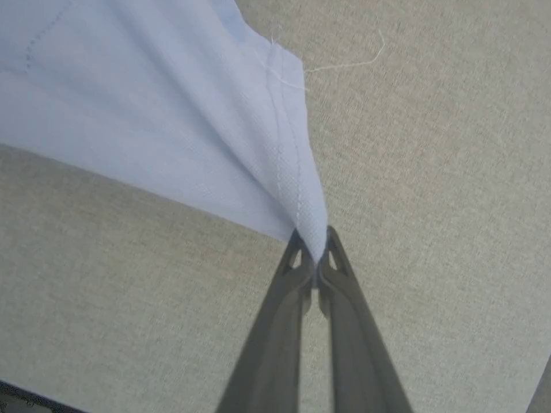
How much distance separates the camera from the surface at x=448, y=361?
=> about 20.3 cm
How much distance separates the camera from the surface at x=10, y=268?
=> about 17.5 cm
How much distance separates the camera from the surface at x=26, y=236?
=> about 17.4 cm
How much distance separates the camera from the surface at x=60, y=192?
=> about 17.4 cm
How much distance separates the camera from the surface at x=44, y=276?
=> about 17.6 cm
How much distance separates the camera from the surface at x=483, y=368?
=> about 20.6 cm
